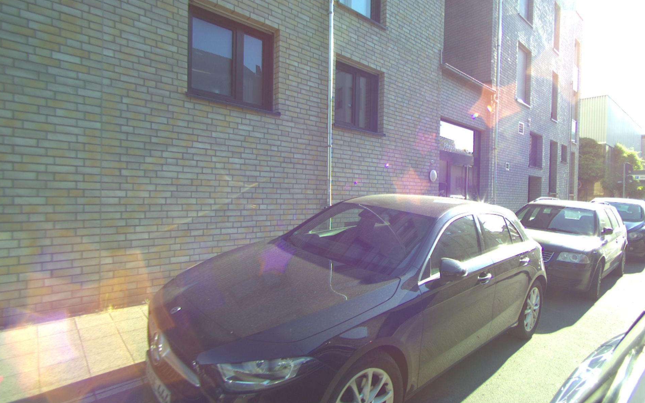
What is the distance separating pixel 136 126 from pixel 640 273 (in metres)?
9.62

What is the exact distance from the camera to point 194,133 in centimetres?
435

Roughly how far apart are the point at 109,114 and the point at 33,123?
674 millimetres

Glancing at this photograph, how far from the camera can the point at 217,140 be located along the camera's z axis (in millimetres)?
4573

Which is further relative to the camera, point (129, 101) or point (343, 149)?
point (343, 149)

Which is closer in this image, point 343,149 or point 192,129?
point 192,129

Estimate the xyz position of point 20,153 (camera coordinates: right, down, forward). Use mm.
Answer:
(-2958, -452, 3273)

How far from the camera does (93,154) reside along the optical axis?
367cm

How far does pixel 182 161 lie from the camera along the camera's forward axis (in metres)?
4.29

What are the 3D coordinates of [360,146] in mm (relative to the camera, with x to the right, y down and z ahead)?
(729, -1021, 6477)

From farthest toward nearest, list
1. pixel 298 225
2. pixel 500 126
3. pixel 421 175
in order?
1. pixel 500 126
2. pixel 421 175
3. pixel 298 225

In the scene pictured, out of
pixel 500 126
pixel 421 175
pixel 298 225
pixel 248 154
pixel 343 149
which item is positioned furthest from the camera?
pixel 500 126

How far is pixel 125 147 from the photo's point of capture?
12.7 feet

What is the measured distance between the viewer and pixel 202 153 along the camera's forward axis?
4448mm

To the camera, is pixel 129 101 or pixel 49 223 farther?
pixel 129 101

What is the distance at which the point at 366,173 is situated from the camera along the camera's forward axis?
6.64 m

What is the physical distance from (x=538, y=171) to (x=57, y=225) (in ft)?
49.1

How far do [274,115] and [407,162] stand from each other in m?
3.54

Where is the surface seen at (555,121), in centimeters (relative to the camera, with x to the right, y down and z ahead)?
(994, -330, 1446)

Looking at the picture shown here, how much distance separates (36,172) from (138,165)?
94 cm

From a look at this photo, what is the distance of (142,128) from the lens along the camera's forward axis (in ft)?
13.0

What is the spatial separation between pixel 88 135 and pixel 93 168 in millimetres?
341

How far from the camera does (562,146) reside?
50.1 feet
